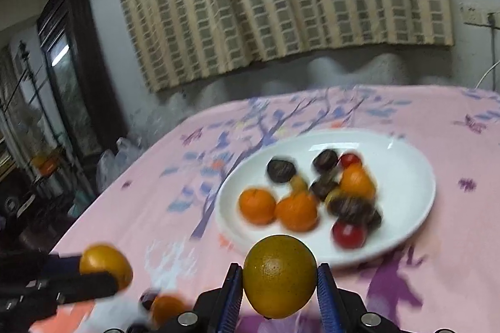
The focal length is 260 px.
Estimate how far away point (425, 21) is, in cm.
61.4
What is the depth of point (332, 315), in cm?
8.4
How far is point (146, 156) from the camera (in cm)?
57.7
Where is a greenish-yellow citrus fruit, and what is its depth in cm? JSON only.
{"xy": [280, 283], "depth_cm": 10.9}
